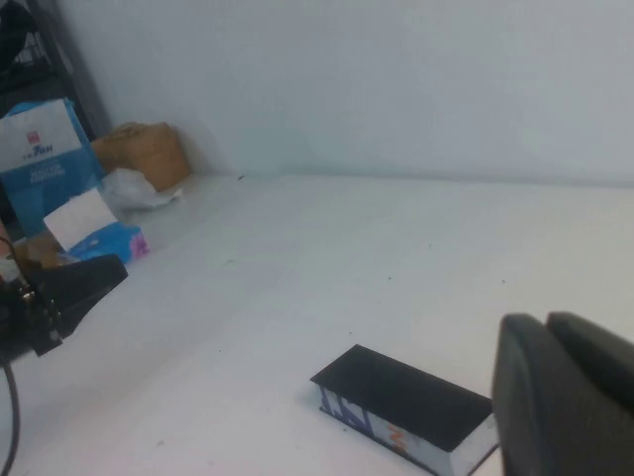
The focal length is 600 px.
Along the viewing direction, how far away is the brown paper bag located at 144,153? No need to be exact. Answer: 53 inches.
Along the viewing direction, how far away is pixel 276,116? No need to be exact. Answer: 46 inches.
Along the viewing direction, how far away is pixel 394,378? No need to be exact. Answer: 20 inches.
